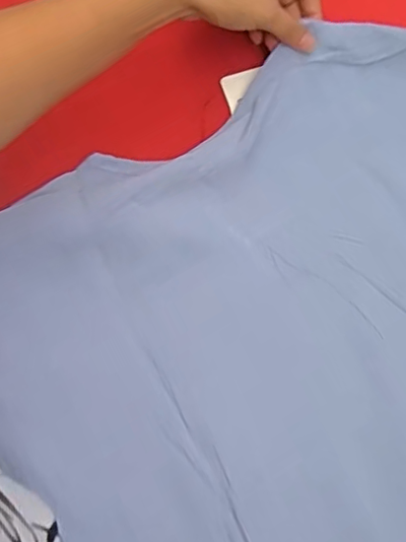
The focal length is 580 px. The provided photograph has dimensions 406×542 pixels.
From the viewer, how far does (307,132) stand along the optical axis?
42.5 cm

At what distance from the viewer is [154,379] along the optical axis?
0.42 m

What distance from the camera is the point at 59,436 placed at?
41.8cm

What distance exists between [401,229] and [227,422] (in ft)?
0.60

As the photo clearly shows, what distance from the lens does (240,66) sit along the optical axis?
0.44 m

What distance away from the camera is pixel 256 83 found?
42.6 centimetres

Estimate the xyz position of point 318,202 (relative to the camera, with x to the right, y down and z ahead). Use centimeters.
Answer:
(8.7, -5.2, 42.5)

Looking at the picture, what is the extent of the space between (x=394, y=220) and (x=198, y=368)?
0.18 meters

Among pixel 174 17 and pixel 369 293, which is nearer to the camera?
pixel 174 17

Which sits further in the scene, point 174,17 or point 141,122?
point 141,122

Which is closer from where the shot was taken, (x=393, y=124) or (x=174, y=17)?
(x=174, y=17)

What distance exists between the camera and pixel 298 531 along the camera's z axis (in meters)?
0.40

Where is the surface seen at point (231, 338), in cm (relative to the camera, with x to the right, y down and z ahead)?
(2.1, 4.4, 42.1)

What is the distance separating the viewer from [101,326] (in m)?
0.42

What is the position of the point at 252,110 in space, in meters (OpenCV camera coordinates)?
(0.037, -0.121, 0.422)

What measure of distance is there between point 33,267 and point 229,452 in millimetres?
181

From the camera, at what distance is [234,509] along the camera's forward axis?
40.8cm

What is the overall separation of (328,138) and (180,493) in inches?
10.38

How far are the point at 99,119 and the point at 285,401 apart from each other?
0.24 m

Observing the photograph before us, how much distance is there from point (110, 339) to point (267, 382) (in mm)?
111

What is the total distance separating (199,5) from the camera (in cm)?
36.4
